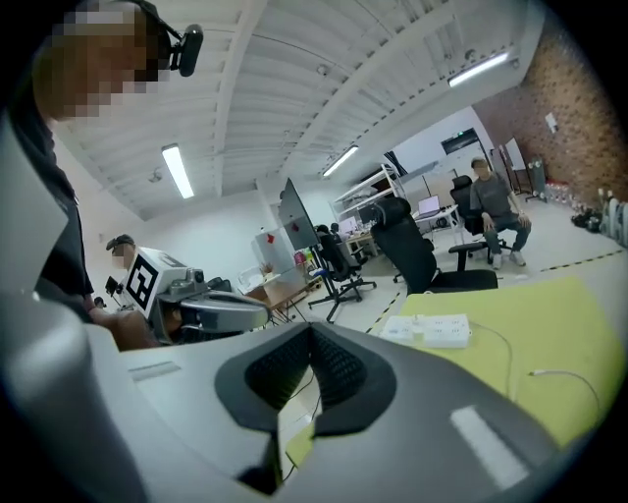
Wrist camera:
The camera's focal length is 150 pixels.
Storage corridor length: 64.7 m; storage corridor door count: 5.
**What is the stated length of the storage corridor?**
64.7 m

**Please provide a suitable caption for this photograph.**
A fisheye view past a gripper into a workspace with people, office chairs and a yellow-green tabletop.

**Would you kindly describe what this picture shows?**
The picture shows a wide-angle view of a white-ceilinged workspace, with a grey and black gripper in the foreground, a white power strip on a yellow-green surface, black office chairs, and several people, one of whom is seated near a brick wall.

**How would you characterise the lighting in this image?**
The room is brightly lit by elongated white ceiling lights.

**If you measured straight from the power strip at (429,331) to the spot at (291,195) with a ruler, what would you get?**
148 cm

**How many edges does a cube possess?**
Twelve edges

